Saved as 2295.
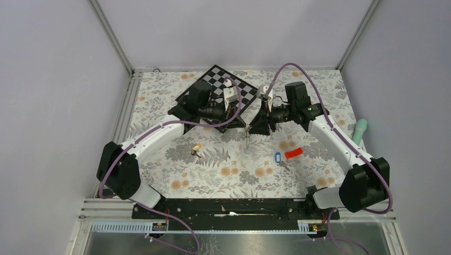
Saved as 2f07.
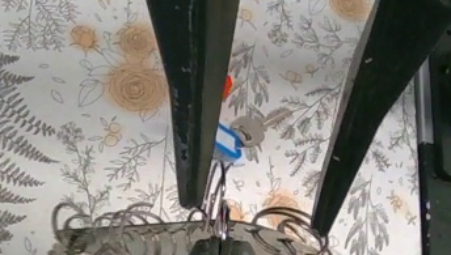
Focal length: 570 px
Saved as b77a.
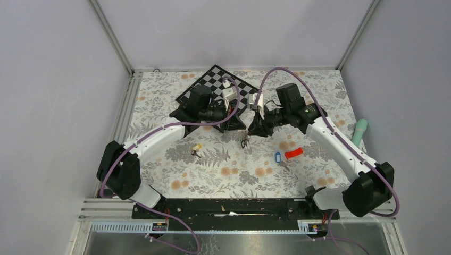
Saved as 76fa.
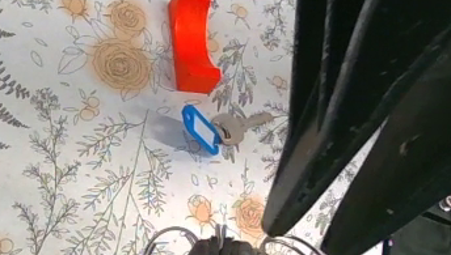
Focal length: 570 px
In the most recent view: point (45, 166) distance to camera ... 35.2cm
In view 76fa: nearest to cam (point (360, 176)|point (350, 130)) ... point (350, 130)
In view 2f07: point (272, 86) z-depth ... 45.7cm
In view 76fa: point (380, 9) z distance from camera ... 10.5cm
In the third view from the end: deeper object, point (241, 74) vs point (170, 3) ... point (241, 74)
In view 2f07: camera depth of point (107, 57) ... 43.0cm
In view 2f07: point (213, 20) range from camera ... 14.1cm
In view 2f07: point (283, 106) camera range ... 45.1cm
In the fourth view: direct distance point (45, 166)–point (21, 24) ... 10.3cm
